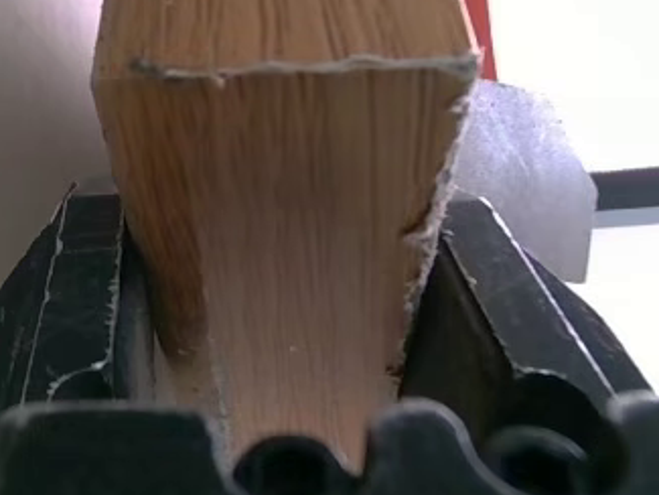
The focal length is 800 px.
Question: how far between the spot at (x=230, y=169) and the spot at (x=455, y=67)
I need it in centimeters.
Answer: 2.0

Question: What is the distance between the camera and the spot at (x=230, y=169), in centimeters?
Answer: 6.7

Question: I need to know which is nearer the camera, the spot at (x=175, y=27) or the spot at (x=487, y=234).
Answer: spot at (x=175, y=27)

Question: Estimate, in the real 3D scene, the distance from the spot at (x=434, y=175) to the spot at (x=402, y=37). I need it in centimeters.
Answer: 1.2

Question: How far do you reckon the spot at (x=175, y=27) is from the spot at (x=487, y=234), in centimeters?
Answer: 4.1

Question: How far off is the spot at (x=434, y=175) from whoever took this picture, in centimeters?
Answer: 6.9

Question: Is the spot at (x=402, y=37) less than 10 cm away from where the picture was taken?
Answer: yes

